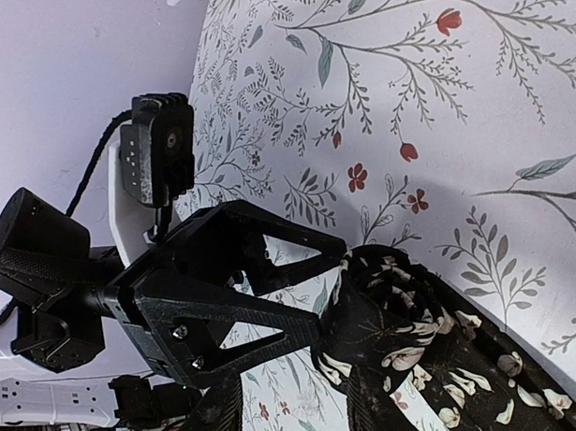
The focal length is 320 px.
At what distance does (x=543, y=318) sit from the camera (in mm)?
96

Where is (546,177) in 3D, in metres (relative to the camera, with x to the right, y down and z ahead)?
(0.103, -0.015, 0.098)

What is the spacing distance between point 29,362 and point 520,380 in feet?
1.084

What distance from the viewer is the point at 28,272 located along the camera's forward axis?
0.147 meters

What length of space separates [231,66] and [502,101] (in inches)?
12.08

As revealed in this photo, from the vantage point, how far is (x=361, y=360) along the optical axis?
0.371ft

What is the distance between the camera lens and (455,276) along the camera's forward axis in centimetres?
13.4

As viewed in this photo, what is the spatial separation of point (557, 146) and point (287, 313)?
130 mm

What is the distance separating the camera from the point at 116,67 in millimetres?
453

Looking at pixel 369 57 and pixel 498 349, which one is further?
pixel 369 57

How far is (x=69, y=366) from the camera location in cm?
20.8

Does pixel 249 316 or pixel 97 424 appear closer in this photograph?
pixel 249 316

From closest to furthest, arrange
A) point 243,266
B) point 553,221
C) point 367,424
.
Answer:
point 367,424 < point 553,221 < point 243,266

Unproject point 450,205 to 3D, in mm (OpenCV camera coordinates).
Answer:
(76, -5, 137)

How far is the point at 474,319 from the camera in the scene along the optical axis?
120mm

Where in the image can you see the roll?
(409, 321)

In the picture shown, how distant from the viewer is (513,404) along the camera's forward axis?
0.307ft

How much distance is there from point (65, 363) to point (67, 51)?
1.571 feet
